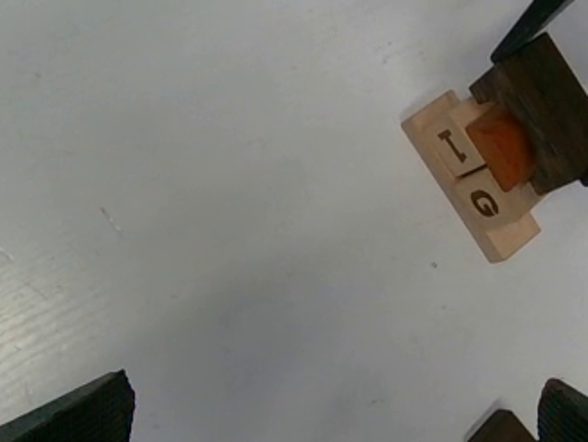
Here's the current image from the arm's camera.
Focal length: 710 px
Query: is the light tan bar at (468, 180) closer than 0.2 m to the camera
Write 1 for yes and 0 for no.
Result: 0
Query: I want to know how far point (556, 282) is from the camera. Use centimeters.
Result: About 38 cm.
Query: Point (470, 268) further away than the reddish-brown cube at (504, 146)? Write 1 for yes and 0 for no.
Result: 1
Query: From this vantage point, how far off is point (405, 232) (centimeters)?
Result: About 36 cm.
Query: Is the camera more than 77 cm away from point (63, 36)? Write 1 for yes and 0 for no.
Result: 0
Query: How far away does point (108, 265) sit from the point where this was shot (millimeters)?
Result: About 321 mm.
